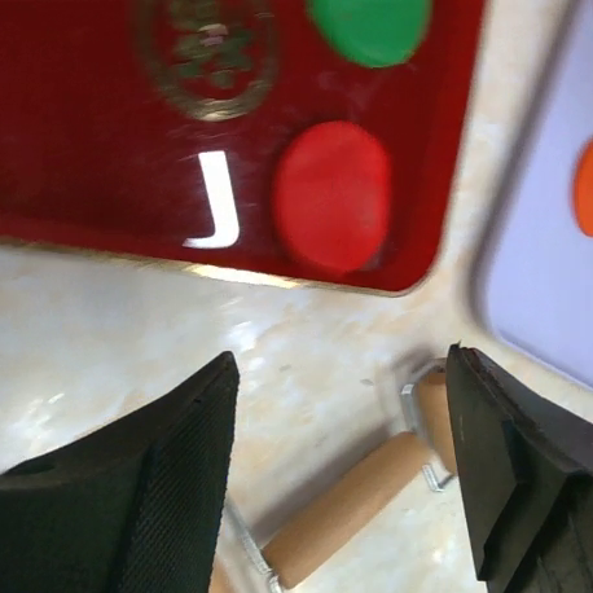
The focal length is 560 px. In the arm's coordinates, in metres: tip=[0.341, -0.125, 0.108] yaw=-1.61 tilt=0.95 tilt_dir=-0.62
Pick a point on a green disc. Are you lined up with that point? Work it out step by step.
Green disc: at (370, 12)
Going straight down, the gripper lands at: (213, 317)
Error right in the image ≈ 0.066 m
Error up in the image ≈ 0.124 m
Image right, in the arm's axes = (cos(yaw), sin(yaw)) = (cos(-1.61), sin(-1.61)) = (-0.039, -0.999)
Image up, in the arm's axes = (-sin(yaw), cos(yaw)) = (0.999, -0.039)
Move = error right * image right + error up * image up = 0.066 * (-0.039, -0.999) + 0.124 * (0.999, -0.039) = (0.121, -0.071) m
Goal = tip + move = (0.341, -0.125) + (0.121, -0.071) = (0.462, -0.196) m
Length of the move = sqrt(0.121^2 + (-0.071)^2) = 0.140 m
Lined up (within 0.02 m)? 0.140 >= 0.02, so no
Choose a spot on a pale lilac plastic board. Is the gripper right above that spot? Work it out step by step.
Pale lilac plastic board: at (572, 289)
Going straight down, the gripper lands at: (213, 317)
Error right in the image ≈ 0.254 m
Error up in the image ≈ -0.007 m (as if seen from straight overhead; perspective puts the point's pixel above the landing spot)
Image right, in the arm's axes = (cos(yaw), sin(yaw)) = (cos(-1.61), sin(-1.61)) = (-0.039, -0.999)
Image up, in the arm's axes = (-sin(yaw), cos(yaw)) = (0.999, -0.039)
Move = error right * image right + error up * image up = 0.254 * (-0.039, -0.999) + (-0.007) * (0.999, -0.039) = (-0.017, -0.253) m
Goal = tip + move = (0.341, -0.125) + (-0.017, -0.253) = (0.324, -0.378) m
Length of the move = sqrt((-0.017)^2 + (-0.253)^2) = 0.254 m
Lined up (within 0.02 m)? 0.254 >= 0.02, so no
